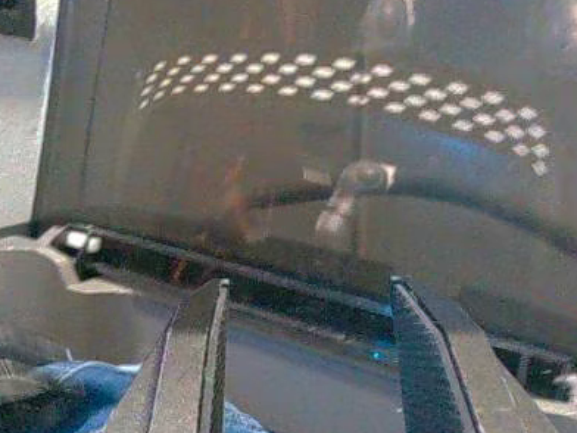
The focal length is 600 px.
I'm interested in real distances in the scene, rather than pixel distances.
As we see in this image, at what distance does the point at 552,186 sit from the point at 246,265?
0.189 m

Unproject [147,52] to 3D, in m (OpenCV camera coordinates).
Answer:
(-0.097, -0.113, 0.405)

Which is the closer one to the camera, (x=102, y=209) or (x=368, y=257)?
(x=368, y=257)

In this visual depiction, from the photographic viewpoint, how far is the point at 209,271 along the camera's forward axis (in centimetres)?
39.1

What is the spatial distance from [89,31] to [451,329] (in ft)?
1.305

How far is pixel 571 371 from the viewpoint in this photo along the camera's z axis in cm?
32.5

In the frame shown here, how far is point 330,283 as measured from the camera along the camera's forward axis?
0.379 meters

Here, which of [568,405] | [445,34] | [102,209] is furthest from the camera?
[102,209]

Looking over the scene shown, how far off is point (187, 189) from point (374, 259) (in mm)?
136

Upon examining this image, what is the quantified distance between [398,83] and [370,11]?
0.044 meters

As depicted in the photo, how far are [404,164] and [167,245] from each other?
0.169 metres

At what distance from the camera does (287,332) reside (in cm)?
34.8

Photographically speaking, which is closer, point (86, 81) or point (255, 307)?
point (255, 307)

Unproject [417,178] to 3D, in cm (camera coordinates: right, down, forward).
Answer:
(7.4, -2.2, 35.0)

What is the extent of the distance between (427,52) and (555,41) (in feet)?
0.209

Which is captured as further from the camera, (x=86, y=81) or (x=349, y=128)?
(x=86, y=81)

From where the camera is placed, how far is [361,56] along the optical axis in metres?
0.351

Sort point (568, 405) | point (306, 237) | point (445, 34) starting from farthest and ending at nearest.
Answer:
point (306, 237) > point (445, 34) > point (568, 405)

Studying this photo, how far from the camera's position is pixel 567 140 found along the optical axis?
12.55 inches

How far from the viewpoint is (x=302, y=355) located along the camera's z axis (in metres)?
0.336

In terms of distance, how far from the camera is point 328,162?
369 mm

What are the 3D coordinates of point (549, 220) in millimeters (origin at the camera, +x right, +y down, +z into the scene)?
(139, 2, 326)

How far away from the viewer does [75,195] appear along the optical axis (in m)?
0.436
